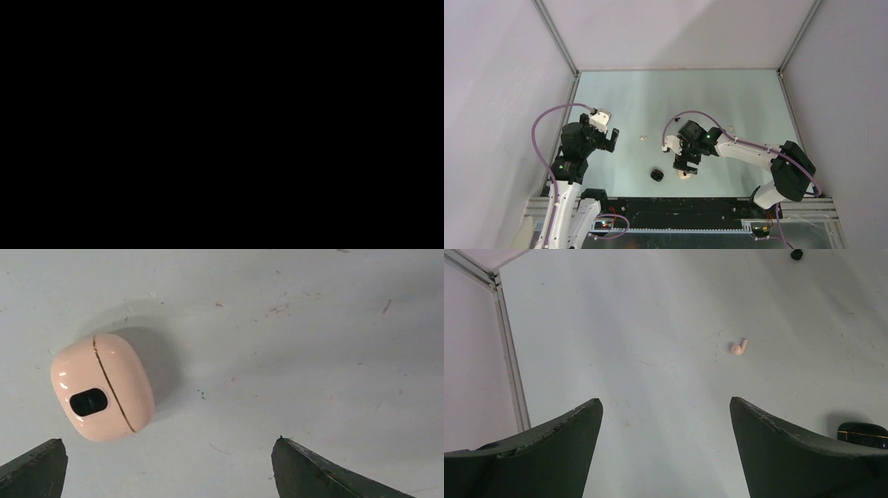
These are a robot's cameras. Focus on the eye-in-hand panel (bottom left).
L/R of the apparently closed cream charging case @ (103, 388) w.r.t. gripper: Left.
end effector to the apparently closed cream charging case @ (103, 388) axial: 3.4 cm.
